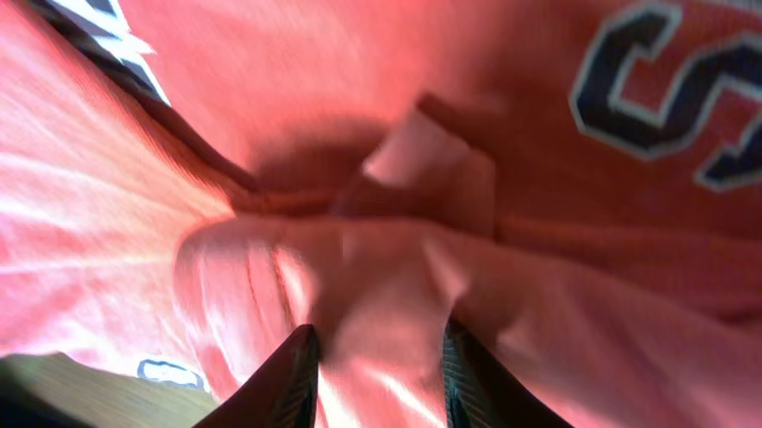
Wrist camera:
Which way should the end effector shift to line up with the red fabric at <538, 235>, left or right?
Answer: right
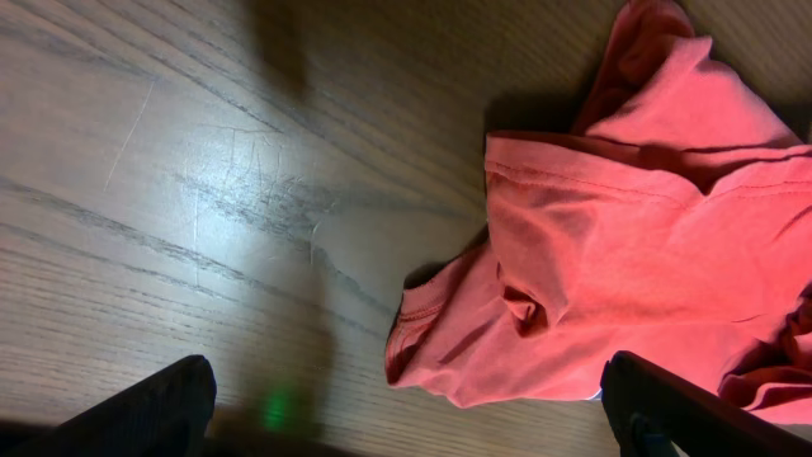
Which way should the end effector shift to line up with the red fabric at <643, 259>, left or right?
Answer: right
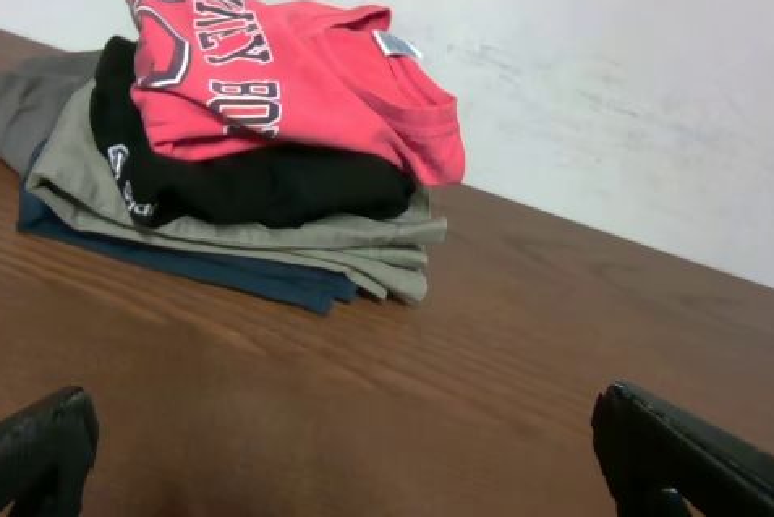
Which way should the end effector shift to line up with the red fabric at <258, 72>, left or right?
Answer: left
